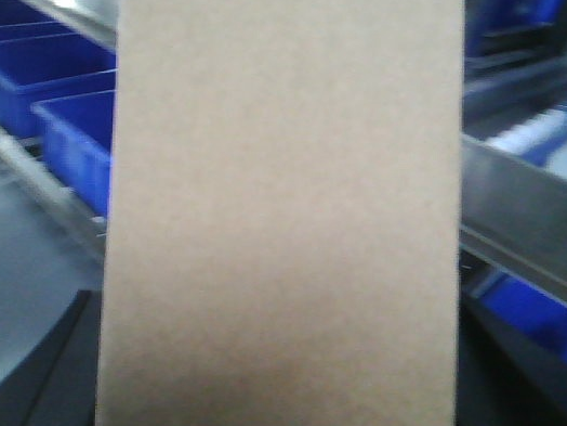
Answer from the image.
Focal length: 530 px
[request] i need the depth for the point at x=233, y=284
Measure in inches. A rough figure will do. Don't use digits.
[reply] three inches
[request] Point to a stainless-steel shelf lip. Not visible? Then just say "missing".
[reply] x=536, y=221
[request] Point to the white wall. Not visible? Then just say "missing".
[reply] missing
